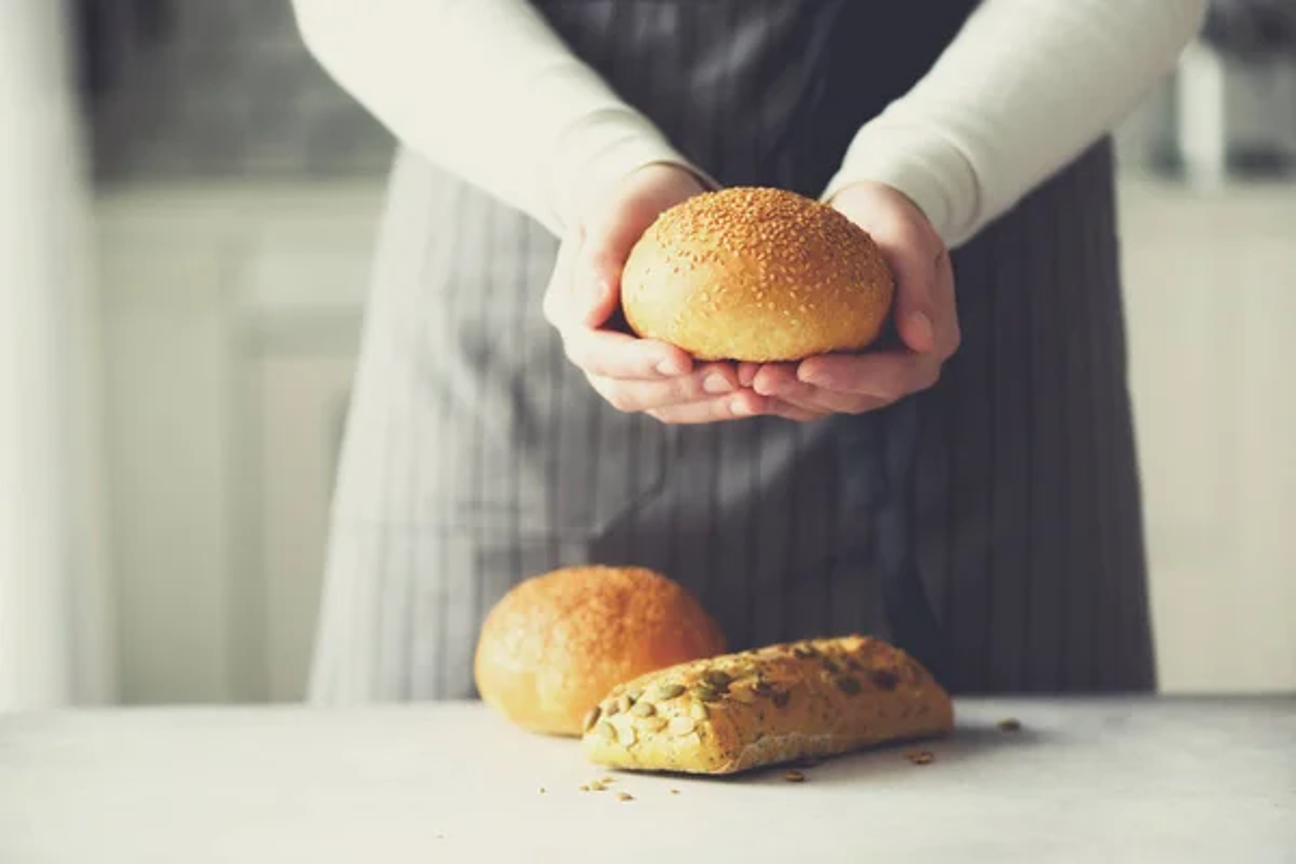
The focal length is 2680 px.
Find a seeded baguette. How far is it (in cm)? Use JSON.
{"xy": [767, 709], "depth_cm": 108.8}
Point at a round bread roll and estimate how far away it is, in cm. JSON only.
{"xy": [757, 279], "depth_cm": 108.3}
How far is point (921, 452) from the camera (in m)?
1.33
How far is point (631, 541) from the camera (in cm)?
133.3
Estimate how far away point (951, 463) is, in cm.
133.9
